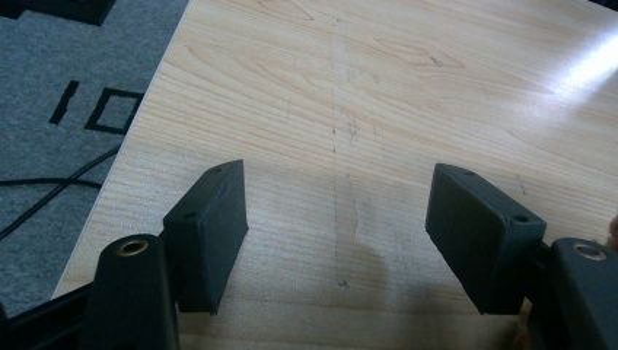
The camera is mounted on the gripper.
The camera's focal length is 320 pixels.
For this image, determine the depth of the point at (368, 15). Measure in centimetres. 19.9
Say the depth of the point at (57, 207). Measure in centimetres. 64.7
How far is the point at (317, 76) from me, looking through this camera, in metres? 0.156
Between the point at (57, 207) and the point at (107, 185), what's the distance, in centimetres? 71.1
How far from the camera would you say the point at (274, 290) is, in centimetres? 9.9
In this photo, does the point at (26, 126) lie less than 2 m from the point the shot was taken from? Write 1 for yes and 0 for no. 1
